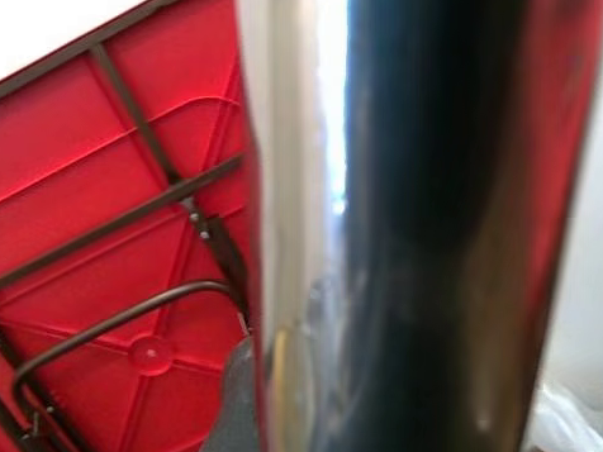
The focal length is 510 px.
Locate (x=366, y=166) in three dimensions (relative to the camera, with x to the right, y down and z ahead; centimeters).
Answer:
(1.3, -1.2, 10.7)

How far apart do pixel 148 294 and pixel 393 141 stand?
66.9cm

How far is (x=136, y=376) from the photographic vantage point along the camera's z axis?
0.763 metres

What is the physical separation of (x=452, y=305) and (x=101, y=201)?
0.618 metres

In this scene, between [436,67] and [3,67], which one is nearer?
[436,67]

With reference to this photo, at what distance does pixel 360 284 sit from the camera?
0.136m

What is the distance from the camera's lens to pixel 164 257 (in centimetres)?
70.0

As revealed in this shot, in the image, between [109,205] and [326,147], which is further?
[109,205]

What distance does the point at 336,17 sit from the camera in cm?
11.6

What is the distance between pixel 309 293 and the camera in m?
0.145

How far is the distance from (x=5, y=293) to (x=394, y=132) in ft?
2.428

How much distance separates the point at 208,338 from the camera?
75.1 centimetres

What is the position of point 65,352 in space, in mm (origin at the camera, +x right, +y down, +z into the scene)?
(-321, 172, 690)

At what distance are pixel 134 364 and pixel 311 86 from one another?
71.1 centimetres

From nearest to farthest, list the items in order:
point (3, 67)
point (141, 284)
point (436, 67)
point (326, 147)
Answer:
point (436, 67) → point (326, 147) → point (3, 67) → point (141, 284)

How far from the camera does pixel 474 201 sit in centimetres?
10.5

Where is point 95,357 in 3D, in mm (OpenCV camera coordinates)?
(-300, 191, 743)

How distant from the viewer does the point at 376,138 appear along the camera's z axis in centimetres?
10.3

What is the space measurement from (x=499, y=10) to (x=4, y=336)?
0.792 meters

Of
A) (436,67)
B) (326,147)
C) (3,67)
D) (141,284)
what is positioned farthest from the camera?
(141,284)

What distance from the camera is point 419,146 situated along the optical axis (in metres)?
0.101

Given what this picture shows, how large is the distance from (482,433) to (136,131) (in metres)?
0.579

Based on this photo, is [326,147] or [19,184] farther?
[19,184]
